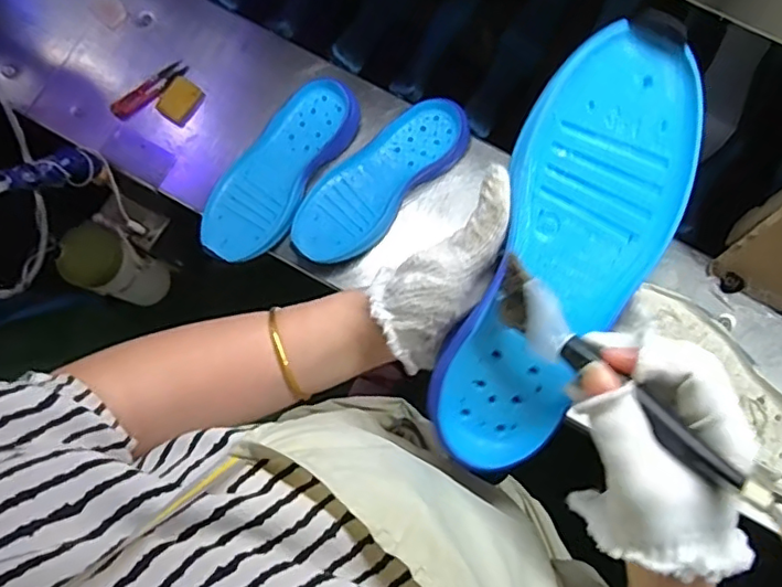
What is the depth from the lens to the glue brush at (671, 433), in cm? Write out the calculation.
Opposite edges: (506, 259), (775, 509)
Real span across the line of sight: about 17.8 cm
Span in pixels = sqrt((775 - 506)^2 + (509 - 259)^2) = 367 px
Focal length: about 620 px
Depth = focal length * real span / span in pixels = 620 * 17.8 / 367 = 30.1 cm
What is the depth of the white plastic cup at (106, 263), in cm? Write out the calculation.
Opposite edges: (59, 245), (170, 282)
Real span across the line of sight: about 15.5 cm
Span in pixels = sqrt((170 - 59)^2 + (282 - 245)^2) = 117 px
Depth = focal length * real span / span in pixels = 620 * 15.5 / 117 = 82.1 cm
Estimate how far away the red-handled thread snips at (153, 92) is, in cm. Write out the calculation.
Opposite edges: (113, 115), (185, 66)
Real span across the line of sight: about 10.6 cm
Span in pixels = sqrt((185 - 113)^2 + (115 - 66)^2) = 87 px
Depth = focal length * real span / span in pixels = 620 * 10.6 / 87 = 75.5 cm
